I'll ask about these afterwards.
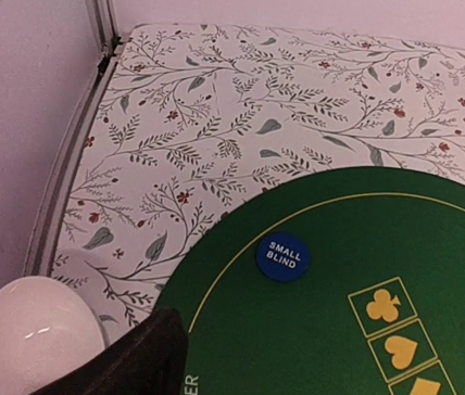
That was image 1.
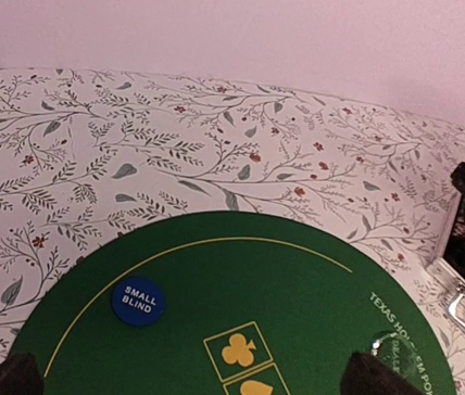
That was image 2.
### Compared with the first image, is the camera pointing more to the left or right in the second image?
right

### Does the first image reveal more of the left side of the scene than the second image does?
yes

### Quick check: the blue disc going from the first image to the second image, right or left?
left

